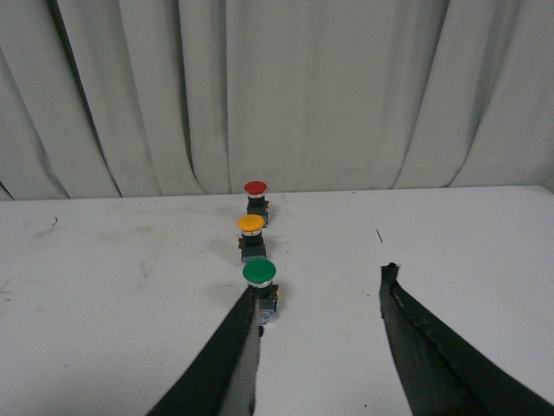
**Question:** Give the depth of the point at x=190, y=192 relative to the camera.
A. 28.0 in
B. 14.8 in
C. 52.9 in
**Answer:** A.

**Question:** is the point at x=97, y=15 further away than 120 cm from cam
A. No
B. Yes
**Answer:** A.

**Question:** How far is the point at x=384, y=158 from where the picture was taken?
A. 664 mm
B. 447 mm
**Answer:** A.

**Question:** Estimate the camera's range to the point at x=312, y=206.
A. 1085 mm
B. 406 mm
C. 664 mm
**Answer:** C.

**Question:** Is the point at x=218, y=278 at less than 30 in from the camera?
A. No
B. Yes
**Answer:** B.

